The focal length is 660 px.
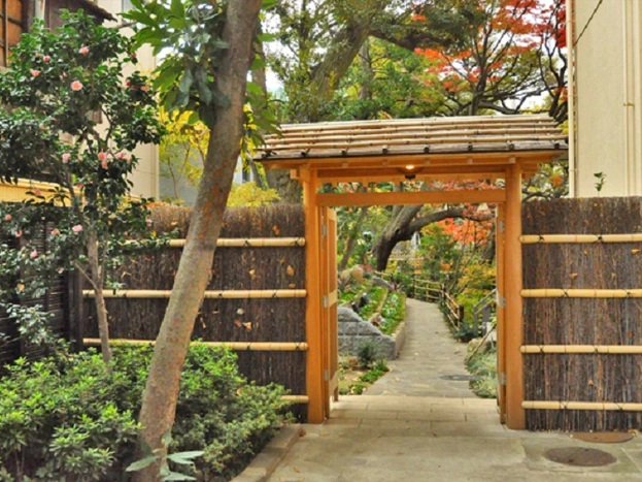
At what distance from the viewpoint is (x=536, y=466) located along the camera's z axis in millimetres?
5579

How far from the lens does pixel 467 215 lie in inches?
721

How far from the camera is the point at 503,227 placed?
7.18m

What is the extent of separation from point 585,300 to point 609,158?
3.56 metres

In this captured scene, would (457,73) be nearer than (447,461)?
No

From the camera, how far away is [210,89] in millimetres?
4334

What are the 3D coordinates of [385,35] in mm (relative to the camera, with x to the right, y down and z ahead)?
(1340, -4232, 13534)

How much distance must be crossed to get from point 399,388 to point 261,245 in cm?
438

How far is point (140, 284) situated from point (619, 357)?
5.12 meters

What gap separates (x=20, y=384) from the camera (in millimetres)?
5049

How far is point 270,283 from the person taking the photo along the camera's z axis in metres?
7.15

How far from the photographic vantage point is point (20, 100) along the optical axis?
534cm

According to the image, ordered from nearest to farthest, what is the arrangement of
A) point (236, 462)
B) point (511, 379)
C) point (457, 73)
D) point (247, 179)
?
point (236, 462), point (511, 379), point (457, 73), point (247, 179)

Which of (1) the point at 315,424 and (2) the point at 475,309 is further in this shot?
(2) the point at 475,309

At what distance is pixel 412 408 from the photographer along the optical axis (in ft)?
25.7

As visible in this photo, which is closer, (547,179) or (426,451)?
(426,451)

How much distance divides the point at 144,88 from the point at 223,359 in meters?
2.66

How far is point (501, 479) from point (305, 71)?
9004 mm

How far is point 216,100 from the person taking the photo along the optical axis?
4252 millimetres

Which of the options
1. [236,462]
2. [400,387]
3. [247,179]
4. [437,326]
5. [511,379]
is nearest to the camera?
[236,462]

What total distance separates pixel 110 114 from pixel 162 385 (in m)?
2.55

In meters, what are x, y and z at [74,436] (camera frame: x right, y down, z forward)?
(-1.58, 1.25, 4.22)

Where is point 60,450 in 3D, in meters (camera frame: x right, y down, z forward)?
(-1.65, 1.32, 4.15)
